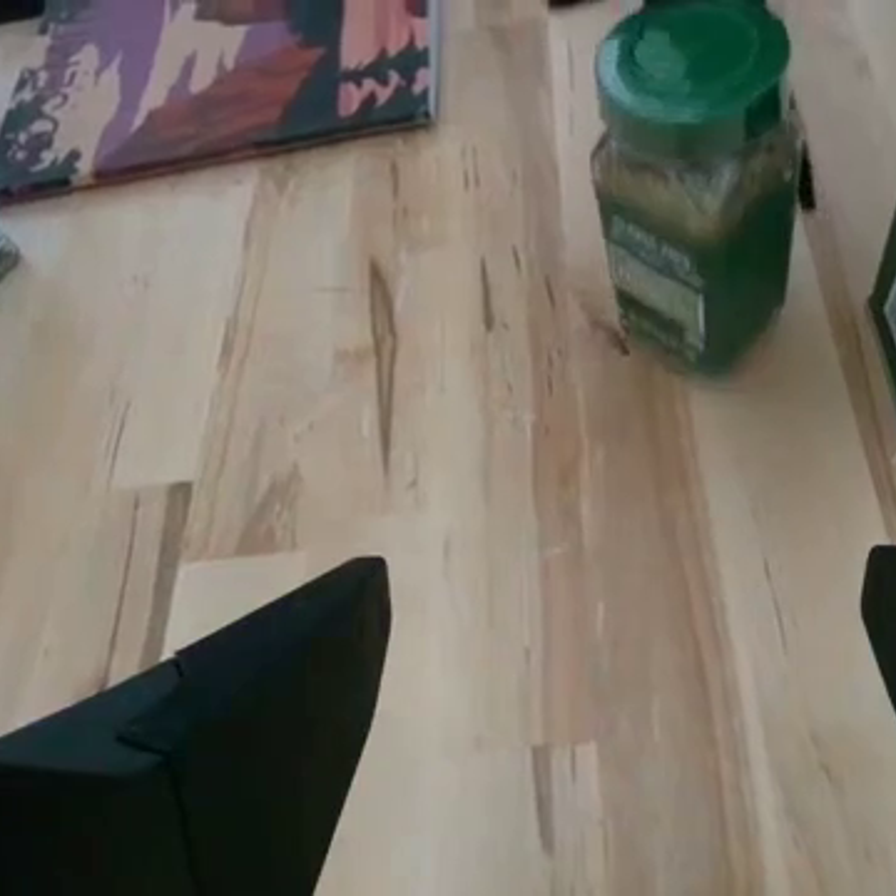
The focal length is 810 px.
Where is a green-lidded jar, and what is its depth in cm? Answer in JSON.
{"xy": [695, 153], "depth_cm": 19.9}
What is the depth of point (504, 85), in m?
0.358
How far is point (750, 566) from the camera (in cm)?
23.3
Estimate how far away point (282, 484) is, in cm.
27.3
